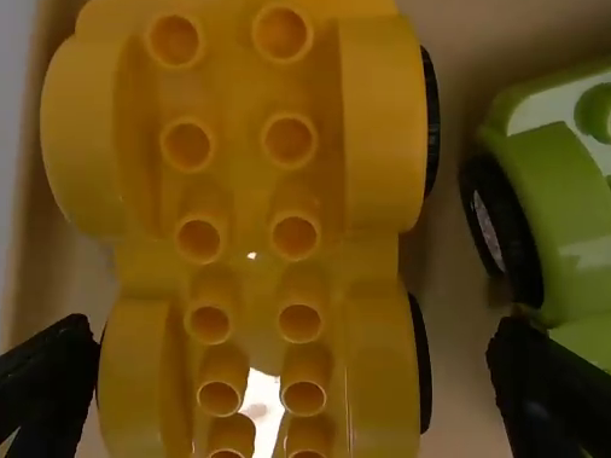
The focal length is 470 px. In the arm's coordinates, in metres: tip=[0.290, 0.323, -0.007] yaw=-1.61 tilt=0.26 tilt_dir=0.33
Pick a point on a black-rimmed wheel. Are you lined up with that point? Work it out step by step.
Black-rimmed wheel: at (502, 237)
Going straight down, the gripper lands at: (291, 343)
Error right in the image ≈ 0.036 m
Error up in the image ≈ 0.026 m
Image right, in the arm's axes = (cos(yaw), sin(yaw)) = (cos(-1.61), sin(-1.61)) = (-0.039, -0.999)
Image up, in the arm's axes = (-sin(yaw), cos(yaw)) = (0.999, -0.039)
Move = error right × image right + error up × image up = 0.036 × (-0.039, -0.999) + 0.026 × (0.999, -0.039) = (0.025, -0.037) m
Target = tip + move = (0.290, 0.323) + (0.025, -0.037) = (0.315, 0.286) m
Length of the move = √(0.025² + (-0.037)²) = 0.045 m
Lined up (within 0.02 m)? 0.045 ≥ 0.02, so no
